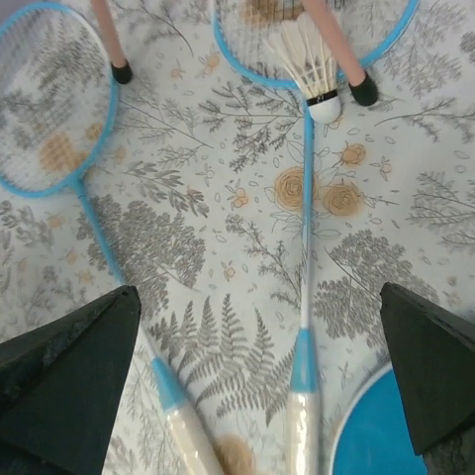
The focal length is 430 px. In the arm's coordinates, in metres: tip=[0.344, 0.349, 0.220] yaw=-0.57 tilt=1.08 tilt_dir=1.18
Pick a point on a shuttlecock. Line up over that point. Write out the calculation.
Shuttlecock: pixel (293, 42)
Spot straight below the gripper: (348, 306)
Error right in the picture ≈ -0.022 m
Error up in the picture ≈ 0.196 m
Picture right, in the arm's axes = (cos(yaw), sin(yaw)) = (cos(-0.57), sin(-0.57)) = (0.842, -0.540)
Picture up, in the arm's axes = (-sin(yaw), cos(yaw)) = (0.540, 0.842)
Move = error right × picture right + error up × picture up = -0.022 × (0.842, -0.540) + 0.196 × (0.540, 0.842) = (0.087, 0.177) m
Goal = tip + move = (0.344, 0.349) + (0.087, 0.177) = (0.431, 0.526) m
Length of the move = √(0.087² + 0.177²) = 0.197 m
Lined up before the move (within 0.02 m)? 0.197 ≥ 0.02, so no
